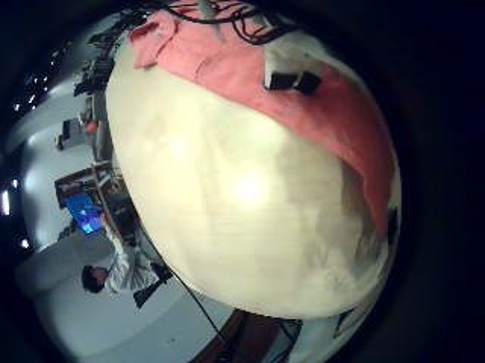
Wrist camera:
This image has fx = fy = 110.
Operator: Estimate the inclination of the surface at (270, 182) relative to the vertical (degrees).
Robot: about 90 deg
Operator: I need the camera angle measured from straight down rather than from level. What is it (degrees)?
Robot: about 22 deg
